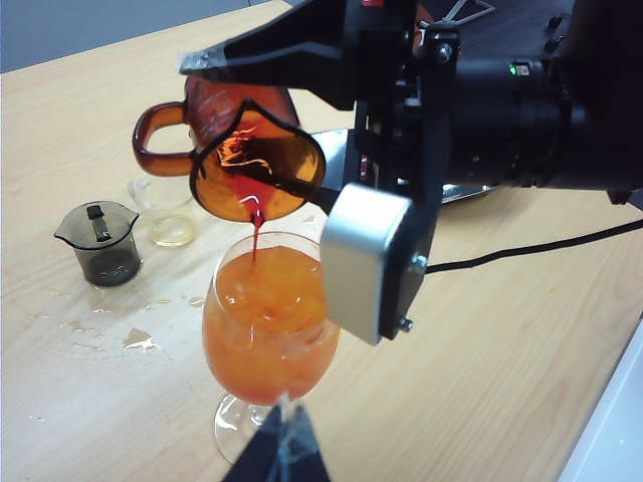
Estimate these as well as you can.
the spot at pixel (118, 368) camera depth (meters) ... 0.388
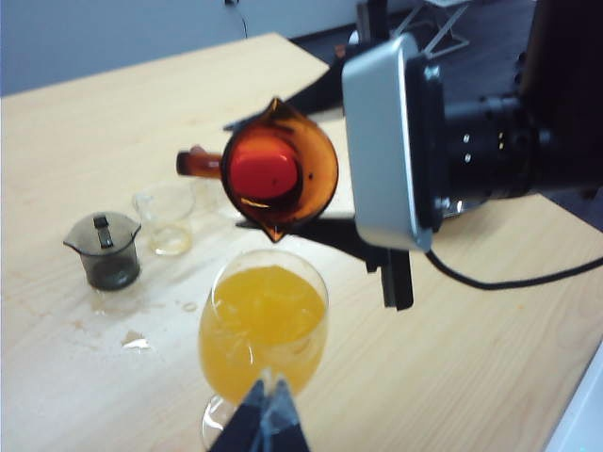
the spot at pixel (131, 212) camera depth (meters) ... 0.521
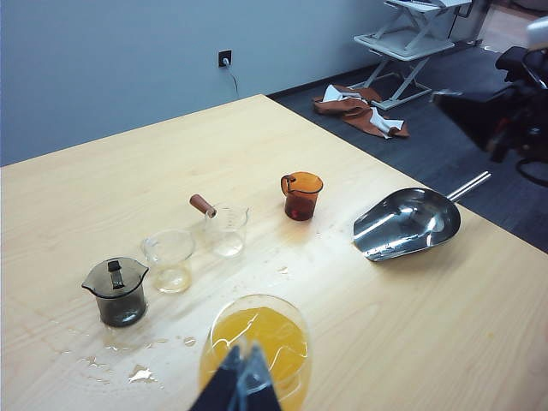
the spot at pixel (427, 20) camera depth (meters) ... 2.810
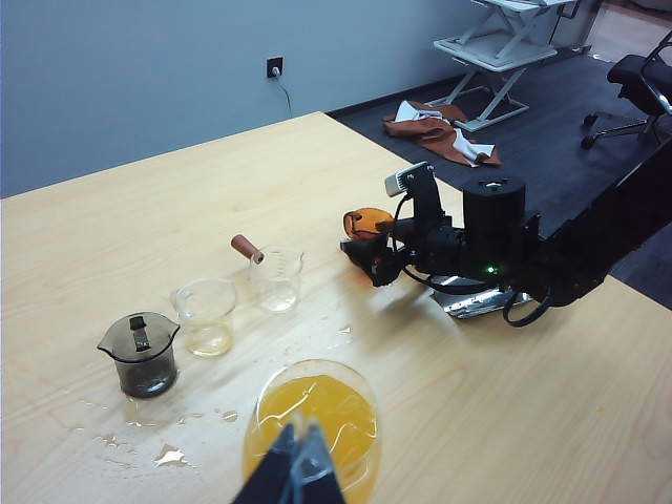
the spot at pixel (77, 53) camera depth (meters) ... 1.634
